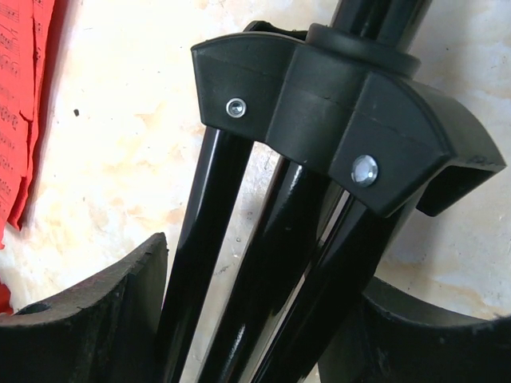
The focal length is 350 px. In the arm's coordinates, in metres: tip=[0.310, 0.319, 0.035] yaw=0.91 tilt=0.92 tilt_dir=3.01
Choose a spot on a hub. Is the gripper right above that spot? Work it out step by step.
Hub: at (325, 112)
Spot straight below the gripper: (261, 233)
Gap right in the picture ≈ 0.056 m
Gap up in the picture ≈ 0.046 m
Picture right, in the arm's axes = (cos(yaw), sin(yaw)) = (cos(0.91), sin(0.91)) = (0.614, 0.790)
Picture up, in the arm's axes = (-sin(yaw), cos(yaw)) = (-0.790, 0.614)
Move = gap right × picture right + gap up × picture up = 0.056 × (0.614, 0.790) + 0.046 × (-0.790, 0.614) = (-0.002, 0.072) m
Target = tip + move = (0.310, 0.319) + (-0.002, 0.072) = (0.308, 0.391) m
Distance to move = √((-0.002)² + 0.072²) = 0.072 m
Lined up (within 0.02 m)? 0.072 ≥ 0.02, so no
